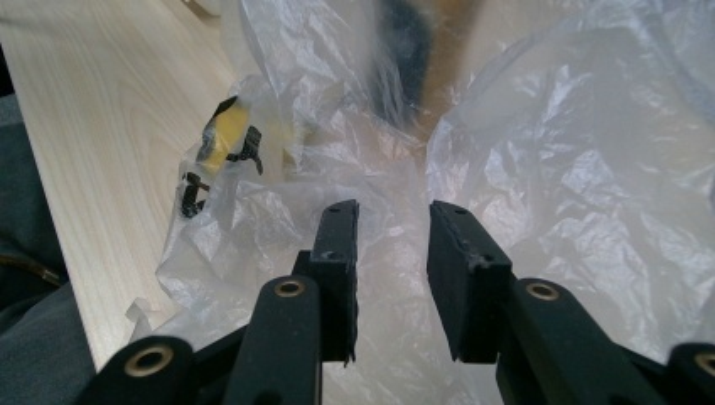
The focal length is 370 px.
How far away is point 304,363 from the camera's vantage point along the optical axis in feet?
0.170

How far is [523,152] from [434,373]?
138 mm

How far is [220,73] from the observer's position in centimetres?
30.2

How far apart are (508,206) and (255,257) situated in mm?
141

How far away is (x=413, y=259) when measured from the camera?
0.616 feet

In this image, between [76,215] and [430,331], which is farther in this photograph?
[76,215]

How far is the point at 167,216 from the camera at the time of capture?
0.694 feet

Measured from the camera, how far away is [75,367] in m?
0.236

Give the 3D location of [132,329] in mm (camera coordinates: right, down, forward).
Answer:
(-106, 60, 172)

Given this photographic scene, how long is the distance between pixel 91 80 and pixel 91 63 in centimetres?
2.7

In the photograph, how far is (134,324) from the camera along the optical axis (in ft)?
0.569

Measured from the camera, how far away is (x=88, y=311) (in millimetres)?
178

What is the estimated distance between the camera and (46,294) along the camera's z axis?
0.312m

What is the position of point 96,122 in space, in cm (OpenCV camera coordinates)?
(-18.9, -5.8, 26.4)

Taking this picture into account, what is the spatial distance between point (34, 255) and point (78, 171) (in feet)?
0.562

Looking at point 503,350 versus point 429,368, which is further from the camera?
point 429,368

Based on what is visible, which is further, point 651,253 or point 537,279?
point 651,253
